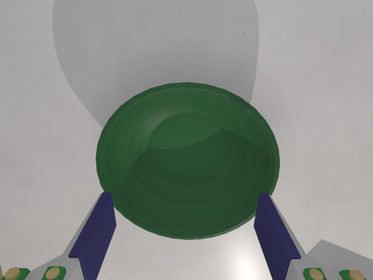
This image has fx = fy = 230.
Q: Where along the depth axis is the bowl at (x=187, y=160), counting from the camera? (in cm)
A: 19.1 cm
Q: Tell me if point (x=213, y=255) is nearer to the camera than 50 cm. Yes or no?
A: yes
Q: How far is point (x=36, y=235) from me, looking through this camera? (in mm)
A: 241 mm
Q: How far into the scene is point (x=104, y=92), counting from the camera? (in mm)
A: 173 mm
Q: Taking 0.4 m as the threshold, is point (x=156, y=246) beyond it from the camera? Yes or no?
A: no
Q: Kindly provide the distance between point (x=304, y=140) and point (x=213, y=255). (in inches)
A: 6.0 in
